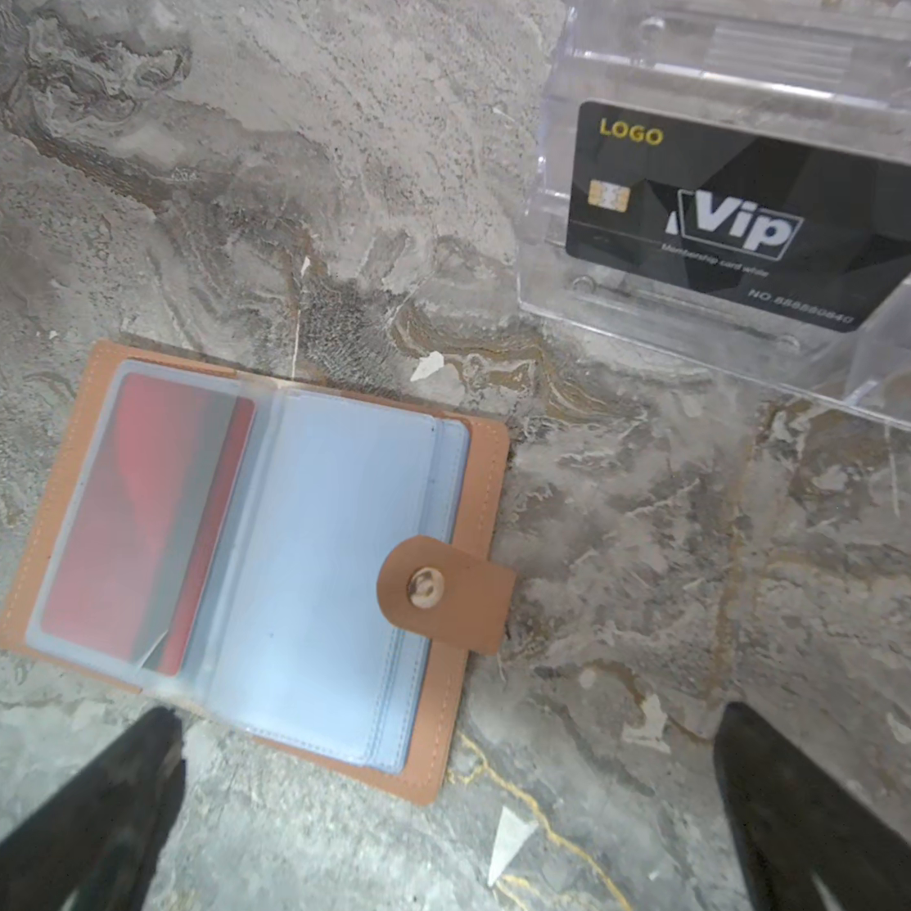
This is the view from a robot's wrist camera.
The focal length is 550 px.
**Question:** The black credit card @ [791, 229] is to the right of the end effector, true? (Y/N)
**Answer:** Y

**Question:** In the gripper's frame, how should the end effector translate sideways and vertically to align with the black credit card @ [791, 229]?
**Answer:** right 8.6 cm and up 6.7 cm

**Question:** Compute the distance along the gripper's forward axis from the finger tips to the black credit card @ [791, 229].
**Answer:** 8.4 cm

